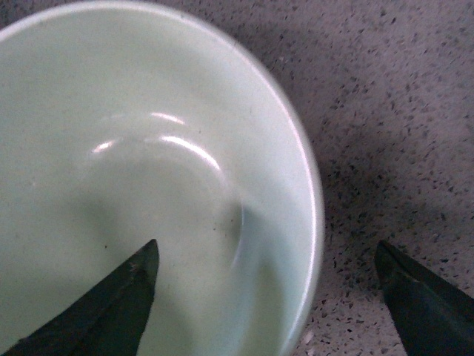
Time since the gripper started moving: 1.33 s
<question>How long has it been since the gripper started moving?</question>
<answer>1.33 s</answer>
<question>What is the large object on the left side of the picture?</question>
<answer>A pale bowl</answer>
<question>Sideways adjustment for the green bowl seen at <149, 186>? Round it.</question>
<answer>left 5 centimetres</answer>
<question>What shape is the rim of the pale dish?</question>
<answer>Round and curved</answer>
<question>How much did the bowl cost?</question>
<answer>The photo doesn't show what the bowl cost, so I can't tell.</answer>
